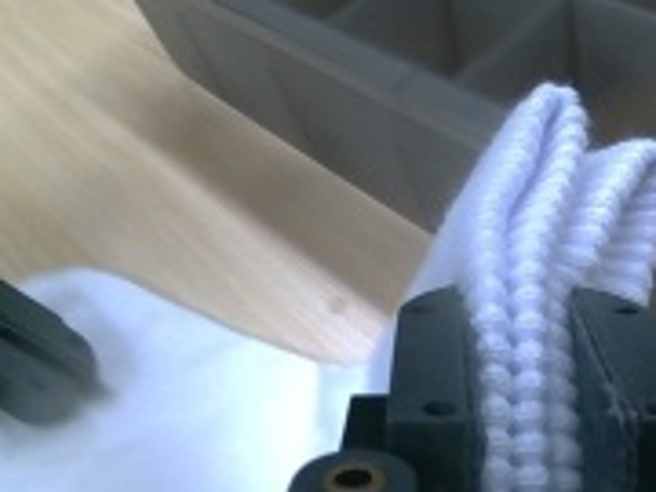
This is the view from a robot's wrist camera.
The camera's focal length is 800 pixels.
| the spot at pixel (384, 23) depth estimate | 0.276 m. |
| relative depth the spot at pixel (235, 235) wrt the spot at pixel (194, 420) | 0.054 m. |
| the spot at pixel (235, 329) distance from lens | 0.254 m. |
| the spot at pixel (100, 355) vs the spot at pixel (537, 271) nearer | The spot at pixel (537, 271). |
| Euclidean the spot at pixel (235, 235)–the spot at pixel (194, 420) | 0.076 m. |
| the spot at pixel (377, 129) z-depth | 0.221 m. |
